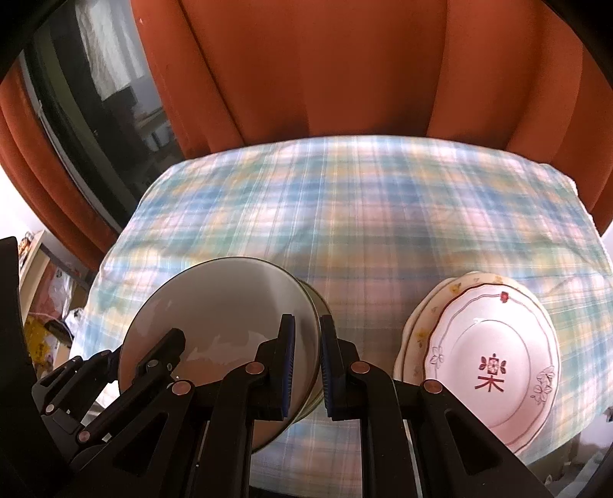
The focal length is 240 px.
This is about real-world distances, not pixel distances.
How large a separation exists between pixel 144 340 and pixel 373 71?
0.515 metres

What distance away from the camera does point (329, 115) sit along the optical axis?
1.406 feet

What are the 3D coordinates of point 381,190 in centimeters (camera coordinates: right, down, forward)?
(12.3, -11.6, 35.2)

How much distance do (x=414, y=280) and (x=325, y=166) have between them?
265mm

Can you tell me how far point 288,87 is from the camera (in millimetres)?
372

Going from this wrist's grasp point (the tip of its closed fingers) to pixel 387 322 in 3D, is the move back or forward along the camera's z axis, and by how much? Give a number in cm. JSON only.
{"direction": "forward", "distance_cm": 10.7}

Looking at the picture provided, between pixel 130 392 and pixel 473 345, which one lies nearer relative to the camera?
pixel 130 392

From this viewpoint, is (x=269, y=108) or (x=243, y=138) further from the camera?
(x=243, y=138)

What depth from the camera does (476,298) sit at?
0.184 meters

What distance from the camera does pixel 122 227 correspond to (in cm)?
105.0

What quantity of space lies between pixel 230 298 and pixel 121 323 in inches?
11.43

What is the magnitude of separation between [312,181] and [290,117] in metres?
0.185

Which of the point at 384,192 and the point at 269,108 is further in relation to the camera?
the point at 269,108

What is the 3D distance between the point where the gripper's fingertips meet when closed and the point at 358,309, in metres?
0.136

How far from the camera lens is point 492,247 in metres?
0.261

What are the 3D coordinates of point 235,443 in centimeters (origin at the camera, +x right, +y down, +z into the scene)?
(-1.7, 4.5, 4.4)

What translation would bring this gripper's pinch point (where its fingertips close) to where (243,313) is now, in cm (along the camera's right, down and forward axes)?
(-4.0, -0.5, 1.4)

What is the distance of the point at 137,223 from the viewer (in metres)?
0.418

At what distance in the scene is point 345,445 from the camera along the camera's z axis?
0.172 m

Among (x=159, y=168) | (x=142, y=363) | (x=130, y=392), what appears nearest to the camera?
(x=130, y=392)

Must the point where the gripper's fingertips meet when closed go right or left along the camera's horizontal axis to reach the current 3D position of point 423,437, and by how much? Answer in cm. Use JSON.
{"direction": "right", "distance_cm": 3.4}

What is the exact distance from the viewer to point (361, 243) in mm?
300

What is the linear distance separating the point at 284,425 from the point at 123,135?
1331 millimetres

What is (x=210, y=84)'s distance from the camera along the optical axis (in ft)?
1.137

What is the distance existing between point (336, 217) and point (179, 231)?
0.878 ft

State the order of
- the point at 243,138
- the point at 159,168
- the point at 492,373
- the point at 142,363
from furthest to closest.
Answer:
the point at 159,168, the point at 243,138, the point at 492,373, the point at 142,363

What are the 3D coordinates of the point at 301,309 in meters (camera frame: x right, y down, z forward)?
(-0.002, 0.023, 0.114)
